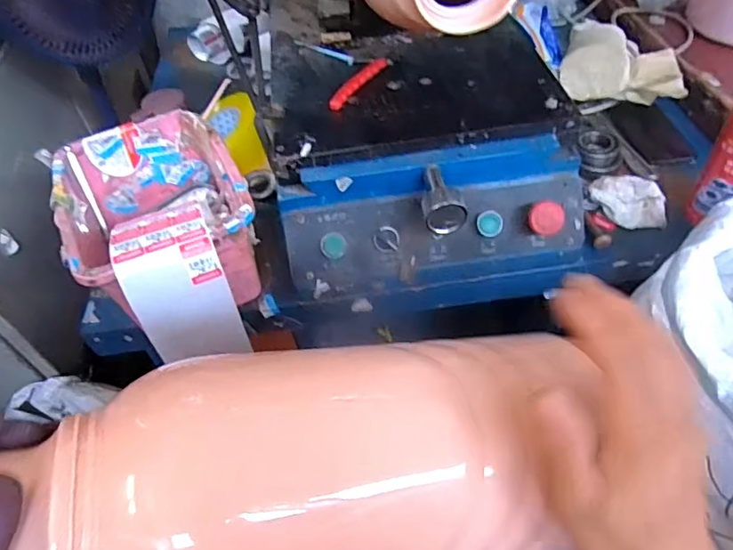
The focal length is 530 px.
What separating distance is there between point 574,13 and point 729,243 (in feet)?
1.711

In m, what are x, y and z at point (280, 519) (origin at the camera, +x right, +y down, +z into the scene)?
(-0.044, 0.125, 0.273)

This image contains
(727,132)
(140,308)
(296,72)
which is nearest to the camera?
(140,308)

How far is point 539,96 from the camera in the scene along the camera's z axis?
0.562m

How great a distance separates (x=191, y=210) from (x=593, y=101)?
0.562 m

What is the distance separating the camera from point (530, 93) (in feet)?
1.857

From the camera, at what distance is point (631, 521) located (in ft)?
0.777

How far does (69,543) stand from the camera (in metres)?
0.217

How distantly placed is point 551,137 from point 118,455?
489 mm

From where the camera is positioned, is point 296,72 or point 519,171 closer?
point 519,171

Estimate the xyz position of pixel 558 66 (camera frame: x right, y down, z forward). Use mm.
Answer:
(259, -282, 717)

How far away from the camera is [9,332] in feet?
2.090

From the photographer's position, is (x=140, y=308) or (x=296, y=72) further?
(x=296, y=72)

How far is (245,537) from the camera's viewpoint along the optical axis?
0.865 ft

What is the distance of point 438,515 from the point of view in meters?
0.277

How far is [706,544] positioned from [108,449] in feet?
0.931

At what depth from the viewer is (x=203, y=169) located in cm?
66.0

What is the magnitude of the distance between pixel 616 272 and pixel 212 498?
54.2 centimetres

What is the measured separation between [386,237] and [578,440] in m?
0.352

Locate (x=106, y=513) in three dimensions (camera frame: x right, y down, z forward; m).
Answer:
(-0.113, 0.103, 0.230)

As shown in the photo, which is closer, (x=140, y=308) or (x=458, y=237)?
(x=140, y=308)

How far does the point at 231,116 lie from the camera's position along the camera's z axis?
71.3 centimetres

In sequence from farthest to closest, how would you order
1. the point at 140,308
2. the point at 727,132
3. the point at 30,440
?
1. the point at 727,132
2. the point at 140,308
3. the point at 30,440
